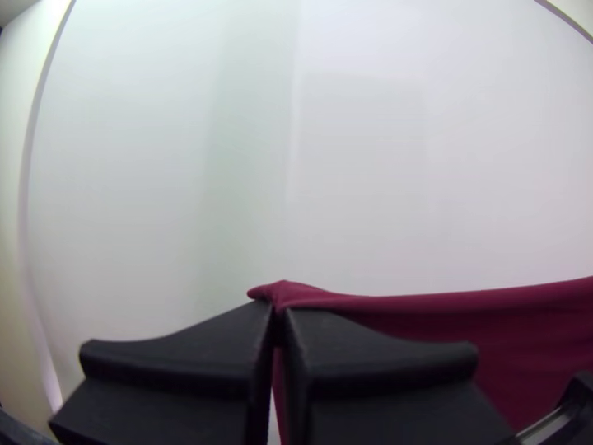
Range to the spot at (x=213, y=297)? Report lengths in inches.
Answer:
17.6 inches.
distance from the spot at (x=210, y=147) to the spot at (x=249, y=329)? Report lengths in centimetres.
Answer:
41.7 centimetres.
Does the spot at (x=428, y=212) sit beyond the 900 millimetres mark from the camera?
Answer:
No.
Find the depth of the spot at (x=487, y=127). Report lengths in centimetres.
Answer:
41.2 centimetres.
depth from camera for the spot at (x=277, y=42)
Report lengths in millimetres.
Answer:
419 millimetres.
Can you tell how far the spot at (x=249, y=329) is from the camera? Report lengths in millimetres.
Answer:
64 millimetres.
